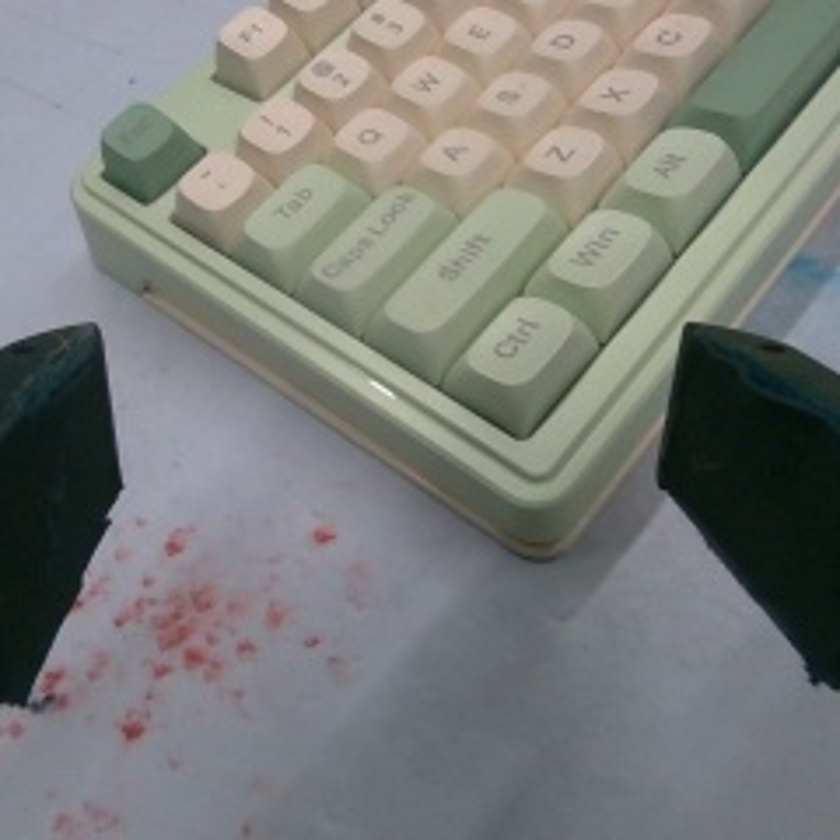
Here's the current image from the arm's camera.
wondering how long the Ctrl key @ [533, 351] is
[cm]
It comes to about 2.2 cm.
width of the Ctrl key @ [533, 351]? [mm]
Around 16 mm, I'd say.
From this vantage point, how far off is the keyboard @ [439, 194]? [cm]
The keyboard @ [439, 194] sits about 15.1 cm away.
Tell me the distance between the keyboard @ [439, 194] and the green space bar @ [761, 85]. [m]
The distance is about 0.064 m.
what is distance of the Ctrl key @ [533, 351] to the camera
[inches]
That's 5.0 in.
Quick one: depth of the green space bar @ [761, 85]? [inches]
5.7 in.
